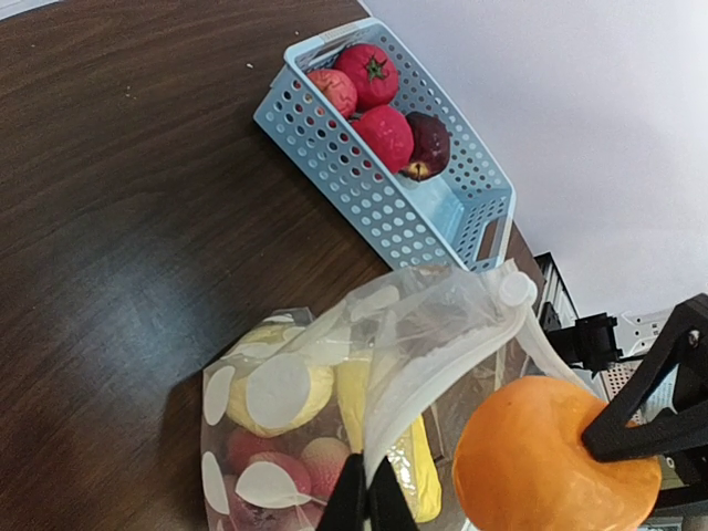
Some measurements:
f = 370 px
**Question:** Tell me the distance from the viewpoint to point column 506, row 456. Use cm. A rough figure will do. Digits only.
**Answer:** 11

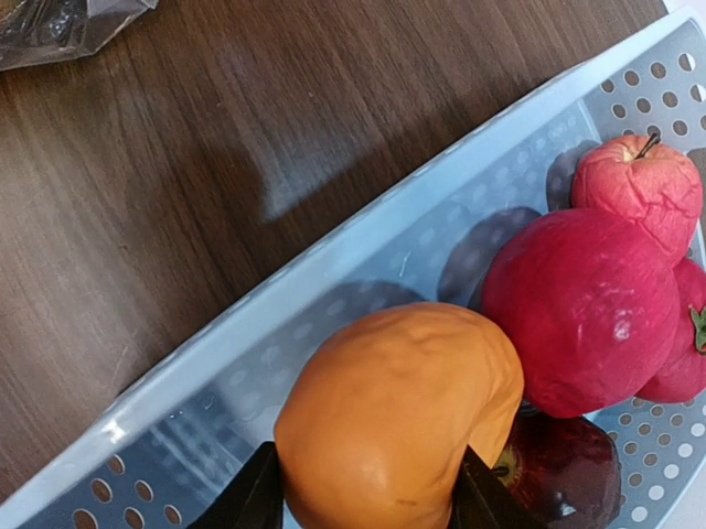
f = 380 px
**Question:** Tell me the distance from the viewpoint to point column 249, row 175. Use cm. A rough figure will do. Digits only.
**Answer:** 13

